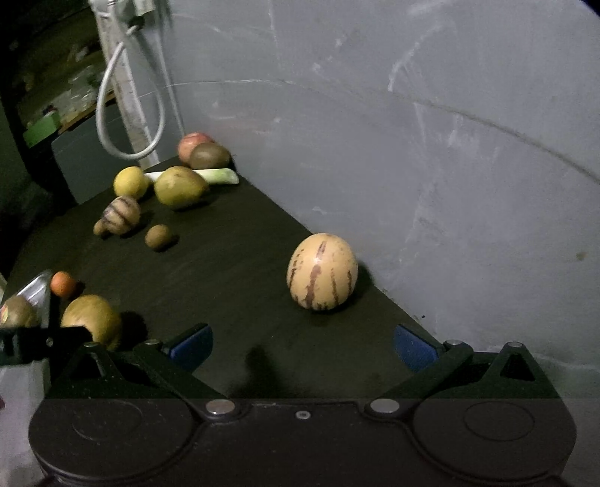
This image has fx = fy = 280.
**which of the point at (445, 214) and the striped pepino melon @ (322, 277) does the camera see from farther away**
striped pepino melon @ (322, 277)

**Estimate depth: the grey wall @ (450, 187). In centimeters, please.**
12.4

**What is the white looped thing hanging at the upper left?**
A cable or hose

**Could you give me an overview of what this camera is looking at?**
A robot gripper with two dark jaws and blue pads reaches over a dark tabletop next to a grey wall. Various fruits are scattered on the table, mostly on the left, with a striped yellowish one sitting by itself nearer the wall. A white cable or hose hangs in a loop at the upper left.

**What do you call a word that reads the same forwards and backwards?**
It's called a palindrome, and "level" is one example.

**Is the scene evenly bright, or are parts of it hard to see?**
The lighting is rather dim and uneven, with the upper left corner falling into deep shadow.

